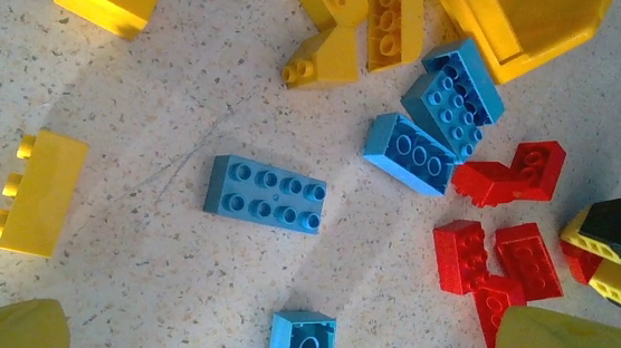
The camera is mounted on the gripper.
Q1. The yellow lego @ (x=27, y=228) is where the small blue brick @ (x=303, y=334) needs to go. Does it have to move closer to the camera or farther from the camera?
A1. Closer

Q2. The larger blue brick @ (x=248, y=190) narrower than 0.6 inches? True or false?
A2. False

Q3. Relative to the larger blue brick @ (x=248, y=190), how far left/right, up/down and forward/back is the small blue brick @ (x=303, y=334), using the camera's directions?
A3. Right by 1.2 inches, down by 3.2 inches, forward by 0.5 inches

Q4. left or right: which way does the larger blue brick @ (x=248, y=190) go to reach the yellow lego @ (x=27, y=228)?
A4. Left

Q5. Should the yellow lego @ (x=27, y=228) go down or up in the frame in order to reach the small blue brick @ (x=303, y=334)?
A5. Down

